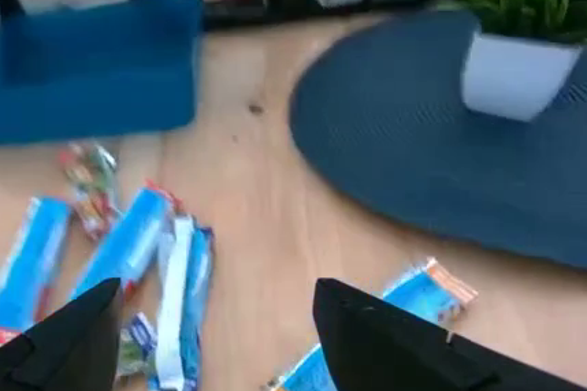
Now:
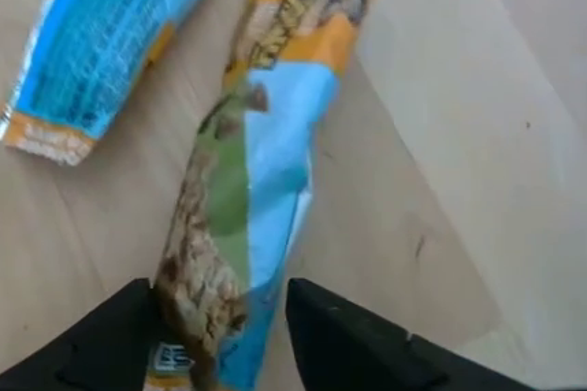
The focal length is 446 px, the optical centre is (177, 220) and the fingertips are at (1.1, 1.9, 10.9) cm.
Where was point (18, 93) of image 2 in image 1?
[285, 379]
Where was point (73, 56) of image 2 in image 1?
[315, 377]
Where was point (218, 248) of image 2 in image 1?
out of view
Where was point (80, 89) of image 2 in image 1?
out of view
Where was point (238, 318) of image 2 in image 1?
out of view
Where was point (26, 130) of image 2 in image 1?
out of view
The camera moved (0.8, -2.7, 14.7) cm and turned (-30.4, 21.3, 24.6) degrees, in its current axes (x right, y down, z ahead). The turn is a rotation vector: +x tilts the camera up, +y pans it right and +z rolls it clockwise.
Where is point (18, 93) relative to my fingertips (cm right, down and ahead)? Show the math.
Match in image 1: (285, 379)
Lens distortion: small
Without the rotation = (285, 379) rotated by (30.4, -21.3, -24.6) degrees = (120, 118)
Shift in x = 120 - 18 = 102 px
Pixels from centre = 120 - 177 = -57 px
Depth = (focal length × move right - pixels from centre × move ahead) / shift = (446 × 0.8 - (-57) × 14.7) / 102 = (356.8 - (-837.9)) / 102 = 1194.7 / 102 = 11.7 cm
Right of the camera = (x - centre x) × depth / focal length = (18 - 177) × 11.7 / 446 = -4.2 cm
Down from the camera = (y - centre y) × depth / focal length = (93 - 220) × 11.7 / 446 = -3.3 cm
Offset = (right, down, depth) - fingertips = (-4.2, -3.3, 11.7) - (1.1, 1.9, 10.9) = (-5.3, -5.2, 0.8) cm
If I closed now, would that point be between the fingertips? no
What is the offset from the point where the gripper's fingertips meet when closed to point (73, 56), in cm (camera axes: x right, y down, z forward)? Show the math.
Match in image 1: (315, 377)
Lens distortion: small
Without the rotation = (315, 377) rotated by (30.4, -21.3, -24.6) degrees = (144, 104)
Shift in x = 144 - 73 = 71 px
Pixels from centre = 144 - 177 = -33 px
Depth = (focal length × move right - pixels from centre × move ahead) / shift = (446 × 0.8 - (-33) × 14.7) / 71 = (356.8 - (-485.1)) / 71 = 841.9 / 71 = 11.9 cm
Right of the camera = (x - centre x) × depth / focal length = (73 - 177) × 11.9 / 446 = -2.8 cm
Down from the camera = (y - centre y) × depth / focal length = (56 - 220) × 11.9 / 446 = -4.4 cm
Offset = (right, down, depth) - fingertips = (-2.8, -4.4, 11.9) - (1.1, 1.9, 10.9) = (-3.9, -6.3, 1.0) cm
If I closed now, would that point be between the fingertips? no
